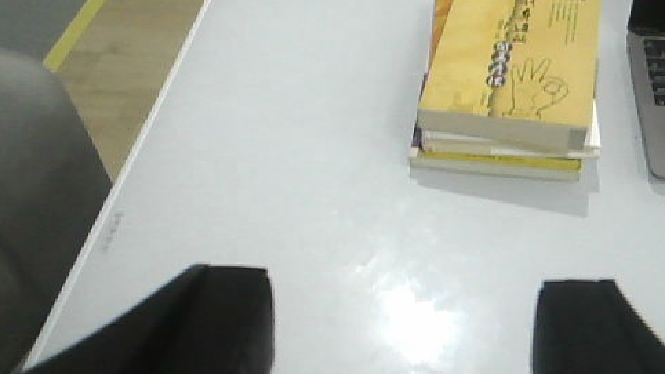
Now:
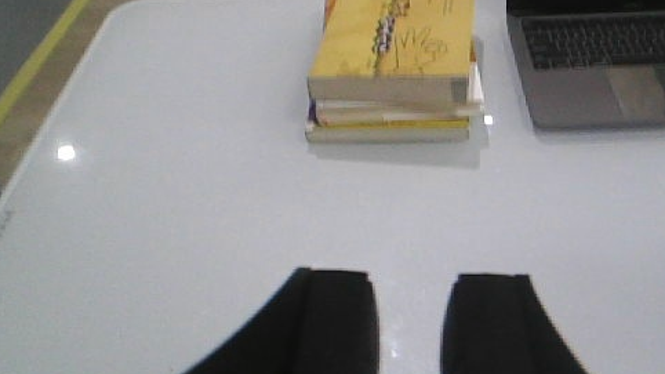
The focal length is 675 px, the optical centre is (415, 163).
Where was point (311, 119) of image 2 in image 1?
[415, 144]
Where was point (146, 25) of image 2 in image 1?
[250, 5]
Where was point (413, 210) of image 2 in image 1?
[516, 261]
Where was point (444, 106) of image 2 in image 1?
[558, 149]
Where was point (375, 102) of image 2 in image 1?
[486, 136]
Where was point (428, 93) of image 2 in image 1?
[543, 134]
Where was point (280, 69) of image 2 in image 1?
[384, 73]
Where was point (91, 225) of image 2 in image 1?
[197, 239]
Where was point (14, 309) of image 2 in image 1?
hidden
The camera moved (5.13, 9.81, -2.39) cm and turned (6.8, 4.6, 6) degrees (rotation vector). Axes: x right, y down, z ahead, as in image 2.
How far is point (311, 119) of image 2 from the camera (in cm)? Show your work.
In image 1: (415, 144)
Lens distortion: small
Corrected for the turn = (415, 144) rotated by (-6.8, -4.6, -6) degrees = (363, 227)
Disparity in y = 227 - 119 = 108 px
Pixels from centre = 227 - 163 = 64 px
Depth = (focal length * move down - pixels from centre * move ahead) / disparity = (675 * 9.81 - 64 * (-2.39)) / 108 = (6621.75 - (-152.96)) / 108 = 6774.71 / 108 = 62.7 cm
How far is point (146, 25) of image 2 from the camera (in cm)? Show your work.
In image 1: (250, 5)
Lens distortion: small
Corrected for the turn = (250, 5) rotated by (-6.8, -4.6, -6) degrees = (183, 106)
Disparity in y = 106 - 25 = 81 px
Pixels from centre = 106 - 163 = -57 px
Depth = (focal length * move down - pixels from centre * move ahead) / disparity = (675 * 9.81 - (-57) * (-2.39)) / 81 = (6621.75 - 136.23) / 81 = 6485.52 / 81 = 80.1 cm
